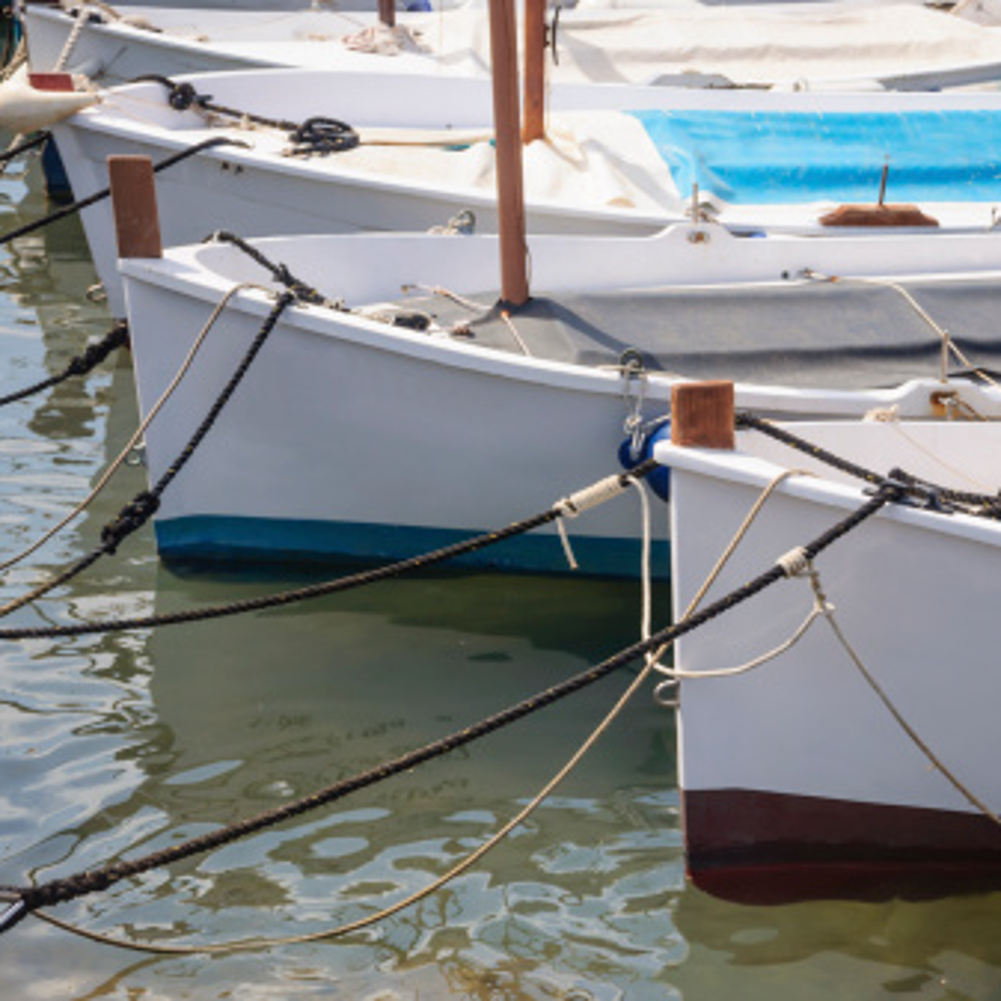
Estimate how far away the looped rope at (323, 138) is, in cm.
1006.2
